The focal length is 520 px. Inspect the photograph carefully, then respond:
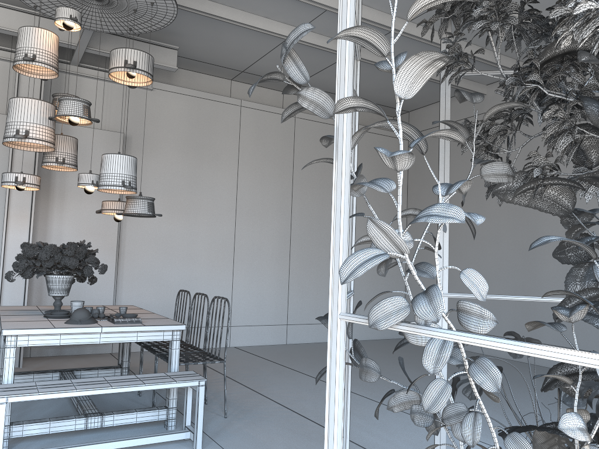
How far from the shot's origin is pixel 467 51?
22.6ft

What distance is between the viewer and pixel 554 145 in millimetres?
1802

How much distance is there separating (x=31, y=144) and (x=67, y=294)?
1.42 meters

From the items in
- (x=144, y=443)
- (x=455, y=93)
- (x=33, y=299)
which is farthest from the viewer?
(x=33, y=299)

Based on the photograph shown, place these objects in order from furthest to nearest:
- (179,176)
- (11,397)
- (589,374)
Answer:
(179,176), (11,397), (589,374)

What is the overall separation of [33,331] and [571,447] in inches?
126

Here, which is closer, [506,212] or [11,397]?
[11,397]

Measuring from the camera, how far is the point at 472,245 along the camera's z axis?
8473 millimetres

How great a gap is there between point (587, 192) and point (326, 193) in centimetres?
716

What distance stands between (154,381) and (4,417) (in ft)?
2.85

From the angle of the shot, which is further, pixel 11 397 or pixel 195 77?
pixel 195 77

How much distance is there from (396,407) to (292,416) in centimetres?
273

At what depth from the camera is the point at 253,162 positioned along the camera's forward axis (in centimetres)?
828

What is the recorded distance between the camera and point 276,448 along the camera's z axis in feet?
11.9

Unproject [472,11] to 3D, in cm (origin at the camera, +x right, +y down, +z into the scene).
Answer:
(69, -84, 206)

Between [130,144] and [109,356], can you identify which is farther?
[130,144]

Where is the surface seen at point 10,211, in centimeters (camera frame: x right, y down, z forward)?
(-333, -14, 598)

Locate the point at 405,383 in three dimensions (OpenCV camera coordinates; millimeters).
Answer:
(1192, 1789, 5823)

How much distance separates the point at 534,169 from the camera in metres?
1.87

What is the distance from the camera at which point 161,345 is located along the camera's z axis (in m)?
4.94

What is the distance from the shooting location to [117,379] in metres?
3.45

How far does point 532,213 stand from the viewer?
758 centimetres

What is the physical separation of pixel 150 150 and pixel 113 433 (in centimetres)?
455
